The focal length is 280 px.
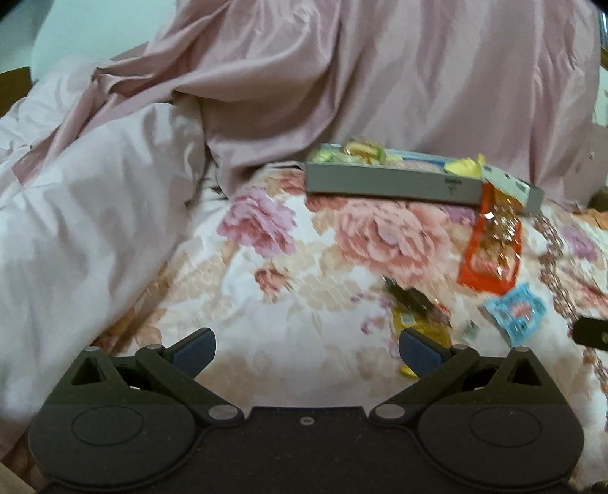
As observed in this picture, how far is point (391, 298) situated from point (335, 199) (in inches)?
5.51

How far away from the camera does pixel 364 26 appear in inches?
15.06

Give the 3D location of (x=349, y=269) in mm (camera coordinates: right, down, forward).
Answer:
(50, 9, 330)

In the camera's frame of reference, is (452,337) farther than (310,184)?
No

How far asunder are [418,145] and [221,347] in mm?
556

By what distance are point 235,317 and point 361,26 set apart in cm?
52.5

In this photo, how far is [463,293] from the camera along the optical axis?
0.983 feet

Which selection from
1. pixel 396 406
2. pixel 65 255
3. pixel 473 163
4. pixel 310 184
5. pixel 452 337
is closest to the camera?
pixel 396 406

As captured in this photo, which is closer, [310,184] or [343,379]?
[343,379]

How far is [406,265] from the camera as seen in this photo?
330mm

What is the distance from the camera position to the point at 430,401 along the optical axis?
0.062 m

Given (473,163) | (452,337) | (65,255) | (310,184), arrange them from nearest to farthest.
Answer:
(65,255), (452,337), (310,184), (473,163)

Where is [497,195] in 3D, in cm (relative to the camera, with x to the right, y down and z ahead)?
(23.8, -8.4, 29.1)

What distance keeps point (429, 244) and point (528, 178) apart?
1.805 ft

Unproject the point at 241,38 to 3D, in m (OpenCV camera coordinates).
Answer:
(-0.122, -0.416, 0.398)

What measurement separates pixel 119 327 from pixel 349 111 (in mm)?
562

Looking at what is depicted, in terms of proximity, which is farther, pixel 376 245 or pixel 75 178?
pixel 376 245

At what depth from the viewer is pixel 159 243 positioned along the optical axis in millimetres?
281

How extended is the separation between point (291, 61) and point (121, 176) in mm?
298

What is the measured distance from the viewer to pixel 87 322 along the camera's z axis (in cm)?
17.4

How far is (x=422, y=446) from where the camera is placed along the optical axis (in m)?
0.046

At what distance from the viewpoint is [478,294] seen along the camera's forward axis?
0.299 metres

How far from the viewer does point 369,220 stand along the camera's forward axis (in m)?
0.340
